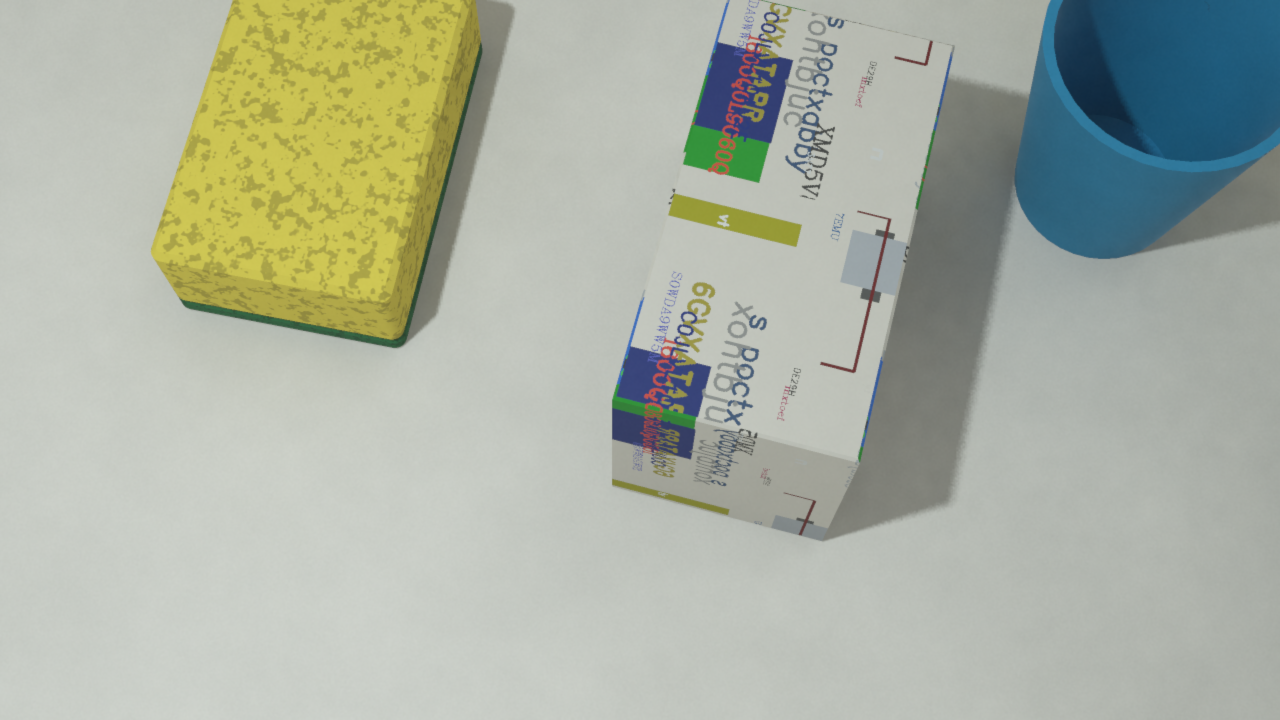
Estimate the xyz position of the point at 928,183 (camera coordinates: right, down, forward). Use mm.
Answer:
(89, -55, 510)

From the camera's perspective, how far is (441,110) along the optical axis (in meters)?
0.476

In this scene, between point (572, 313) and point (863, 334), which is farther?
point (572, 313)

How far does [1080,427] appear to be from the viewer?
483mm

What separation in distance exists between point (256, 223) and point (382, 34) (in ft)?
0.225

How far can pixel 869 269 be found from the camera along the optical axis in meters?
0.414

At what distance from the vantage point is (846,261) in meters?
0.415

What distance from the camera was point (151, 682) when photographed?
453 millimetres

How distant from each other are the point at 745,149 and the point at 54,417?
21.6 centimetres

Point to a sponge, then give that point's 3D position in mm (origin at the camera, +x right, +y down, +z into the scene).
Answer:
(321, 163), at (-90, -56, 467)

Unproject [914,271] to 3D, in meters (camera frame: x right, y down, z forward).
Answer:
(0.083, -0.027, 0.500)

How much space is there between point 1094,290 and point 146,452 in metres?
0.284

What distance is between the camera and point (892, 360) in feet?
1.606

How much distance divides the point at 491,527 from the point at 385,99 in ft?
0.415

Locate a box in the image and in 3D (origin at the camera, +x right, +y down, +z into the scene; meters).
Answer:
(778,268), at (0.035, -0.023, 0.414)

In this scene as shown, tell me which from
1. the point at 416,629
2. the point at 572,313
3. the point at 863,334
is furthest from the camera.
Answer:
the point at 572,313

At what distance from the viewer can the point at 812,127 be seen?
428mm

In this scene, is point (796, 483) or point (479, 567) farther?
point (479, 567)

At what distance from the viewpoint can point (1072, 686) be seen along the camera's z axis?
1.499 ft
